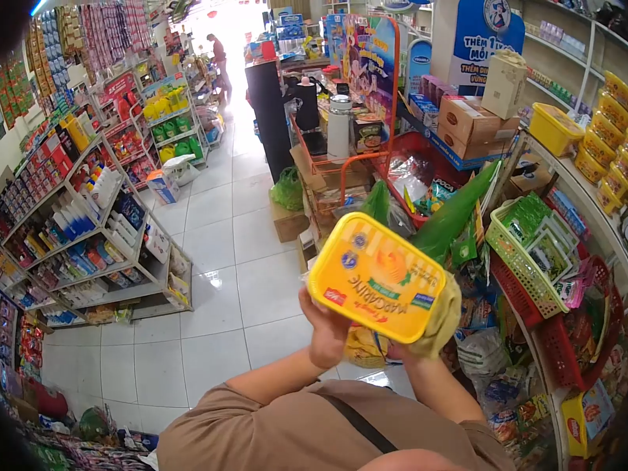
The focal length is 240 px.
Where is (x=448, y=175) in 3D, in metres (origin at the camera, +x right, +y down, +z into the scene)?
(0.566, -0.248, 0.879)

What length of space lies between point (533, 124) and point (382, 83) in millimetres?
497

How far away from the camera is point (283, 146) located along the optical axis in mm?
1690

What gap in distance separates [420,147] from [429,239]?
52.6 cm

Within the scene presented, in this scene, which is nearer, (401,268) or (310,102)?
(401,268)

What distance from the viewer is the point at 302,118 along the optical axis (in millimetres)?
964

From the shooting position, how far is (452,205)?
2.044 ft

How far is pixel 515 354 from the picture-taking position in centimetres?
60.9

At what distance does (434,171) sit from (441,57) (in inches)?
19.64

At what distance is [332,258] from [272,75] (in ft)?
5.010

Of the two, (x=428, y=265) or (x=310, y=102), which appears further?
(x=310, y=102)

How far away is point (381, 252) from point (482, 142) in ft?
2.036

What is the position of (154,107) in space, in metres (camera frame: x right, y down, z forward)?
(-1.919, -1.470, 2.084)

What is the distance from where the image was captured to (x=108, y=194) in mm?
904

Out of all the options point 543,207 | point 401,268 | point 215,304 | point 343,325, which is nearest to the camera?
point 401,268

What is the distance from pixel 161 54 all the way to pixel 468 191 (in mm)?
3252

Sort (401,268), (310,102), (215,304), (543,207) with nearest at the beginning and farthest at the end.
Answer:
(401,268) < (543,207) < (310,102) < (215,304)

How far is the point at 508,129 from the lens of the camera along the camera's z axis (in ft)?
1.759

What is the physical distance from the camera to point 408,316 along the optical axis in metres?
0.281

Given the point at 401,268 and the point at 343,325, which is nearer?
the point at 401,268

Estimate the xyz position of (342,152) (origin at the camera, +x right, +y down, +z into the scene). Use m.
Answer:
(0.098, -0.291, 0.804)

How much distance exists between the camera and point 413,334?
10.92 inches

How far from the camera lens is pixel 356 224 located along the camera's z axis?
28.0 cm
